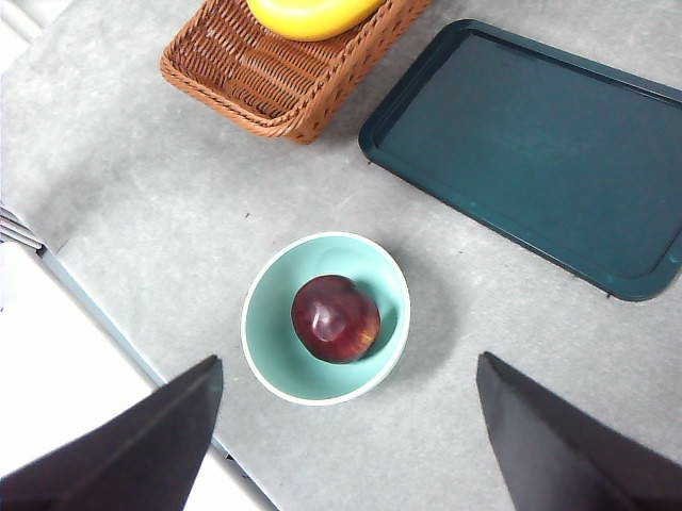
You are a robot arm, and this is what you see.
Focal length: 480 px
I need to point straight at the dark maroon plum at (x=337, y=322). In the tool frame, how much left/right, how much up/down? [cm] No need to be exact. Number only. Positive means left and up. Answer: 1, -9
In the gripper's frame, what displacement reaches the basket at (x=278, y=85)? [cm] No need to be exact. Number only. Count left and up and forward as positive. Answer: 7, 6, 41
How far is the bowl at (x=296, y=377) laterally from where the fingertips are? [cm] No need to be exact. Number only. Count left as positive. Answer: 4
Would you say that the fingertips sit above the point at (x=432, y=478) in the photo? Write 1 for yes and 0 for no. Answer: 1
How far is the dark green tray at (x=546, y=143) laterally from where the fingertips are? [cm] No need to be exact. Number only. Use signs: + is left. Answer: -15
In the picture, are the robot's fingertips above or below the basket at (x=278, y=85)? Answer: below
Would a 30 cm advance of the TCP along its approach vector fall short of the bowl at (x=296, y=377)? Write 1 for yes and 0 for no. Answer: 0
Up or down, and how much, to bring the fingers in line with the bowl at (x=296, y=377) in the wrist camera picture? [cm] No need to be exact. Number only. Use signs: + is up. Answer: -13
